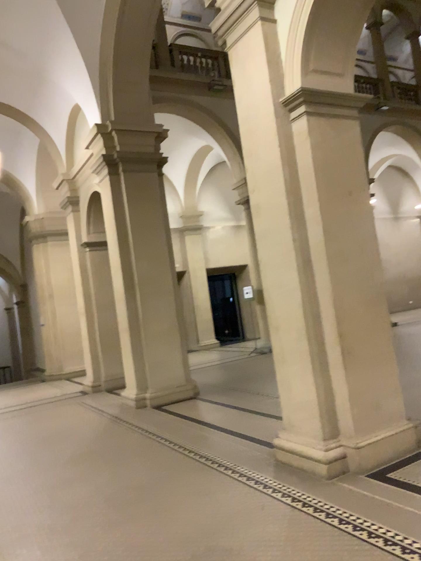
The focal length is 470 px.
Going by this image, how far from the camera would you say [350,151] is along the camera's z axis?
412 centimetres

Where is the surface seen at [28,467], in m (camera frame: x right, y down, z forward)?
(-1.92, 2.04, 4.97)

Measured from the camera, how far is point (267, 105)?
415cm

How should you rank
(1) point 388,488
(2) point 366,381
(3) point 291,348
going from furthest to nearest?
(3) point 291,348 → (2) point 366,381 → (1) point 388,488

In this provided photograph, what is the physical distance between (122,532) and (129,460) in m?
1.50

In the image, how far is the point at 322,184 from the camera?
3959 millimetres

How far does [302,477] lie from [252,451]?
872 millimetres

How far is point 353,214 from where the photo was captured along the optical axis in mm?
4051

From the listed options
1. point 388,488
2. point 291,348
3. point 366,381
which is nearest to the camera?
point 388,488

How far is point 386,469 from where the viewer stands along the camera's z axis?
12.2ft

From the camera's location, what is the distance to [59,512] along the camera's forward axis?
378 cm

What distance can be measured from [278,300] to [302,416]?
104 cm

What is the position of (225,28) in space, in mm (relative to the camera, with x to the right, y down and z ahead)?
(158, -2381, 4539)

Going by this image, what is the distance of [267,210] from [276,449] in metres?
2.27

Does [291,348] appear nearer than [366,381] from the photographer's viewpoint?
No

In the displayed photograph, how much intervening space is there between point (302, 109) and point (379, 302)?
1.80m

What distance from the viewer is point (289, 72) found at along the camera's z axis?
401 centimetres

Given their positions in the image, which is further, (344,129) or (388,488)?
(344,129)

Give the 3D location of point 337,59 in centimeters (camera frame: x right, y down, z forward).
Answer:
(112, -188, 409)

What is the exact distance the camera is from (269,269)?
4262 mm

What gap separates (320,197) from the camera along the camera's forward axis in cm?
395

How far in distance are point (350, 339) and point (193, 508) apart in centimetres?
181
